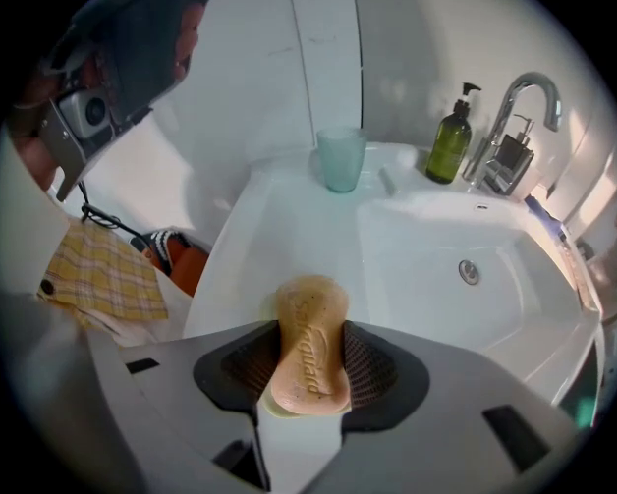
Prompt: Can the camera see the pale blue cup right now? (Y/N)
Response: Y.

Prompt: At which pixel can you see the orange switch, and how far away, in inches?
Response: No orange switch in this image.

